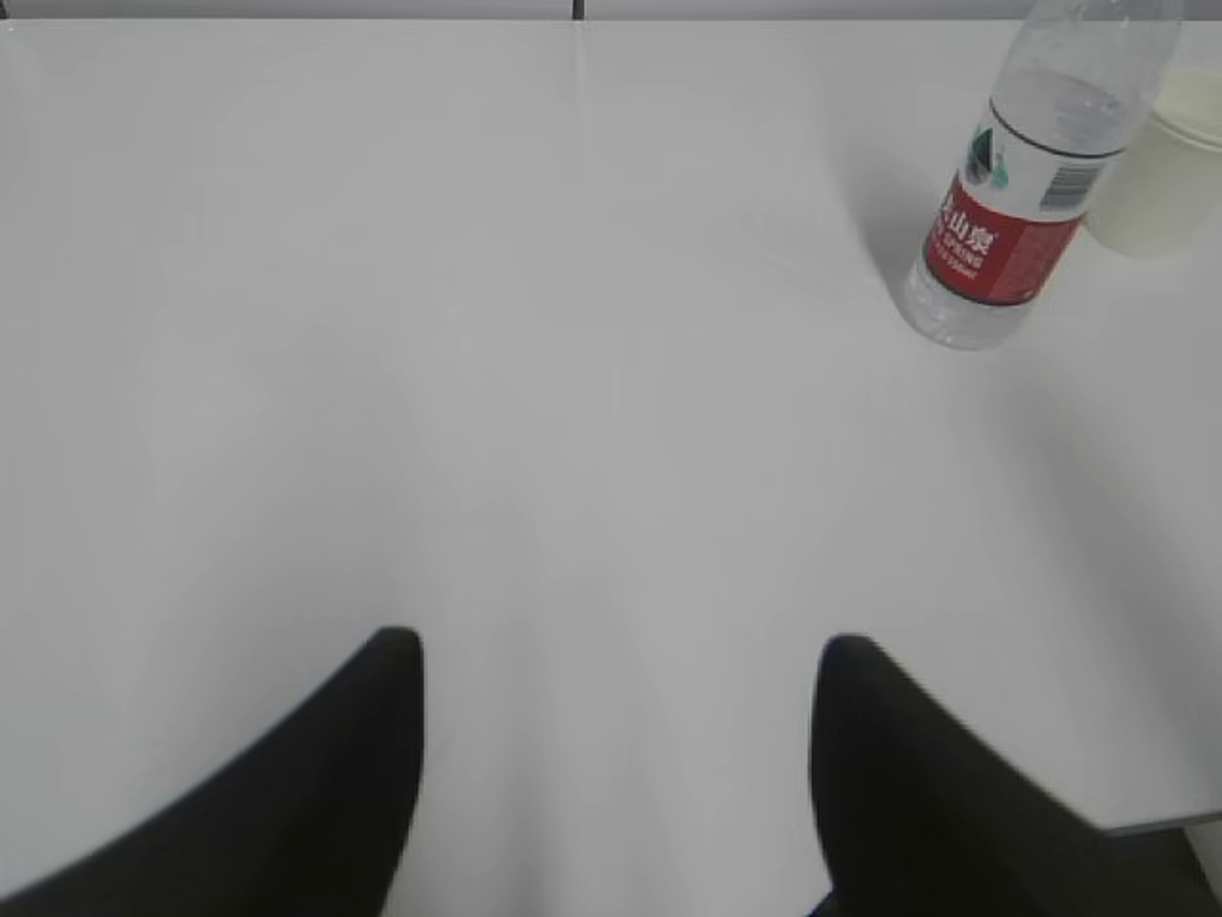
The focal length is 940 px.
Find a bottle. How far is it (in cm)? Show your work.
Pixel: (1016, 201)
Edges: (973, 132), (1097, 188)
Span in pixels = √((1097 − 973)² + (188 − 132)²) = 136 px
Physical span ≈ 5.7 cm
Depth = focal length × physical span ÷ span in pixels = 940 × 5.7 ÷ 136 = 39.4 cm
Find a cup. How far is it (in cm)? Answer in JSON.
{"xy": [1169, 170], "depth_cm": 49.1}
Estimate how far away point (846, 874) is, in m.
0.11
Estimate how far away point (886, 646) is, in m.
0.37
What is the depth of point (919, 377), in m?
0.48
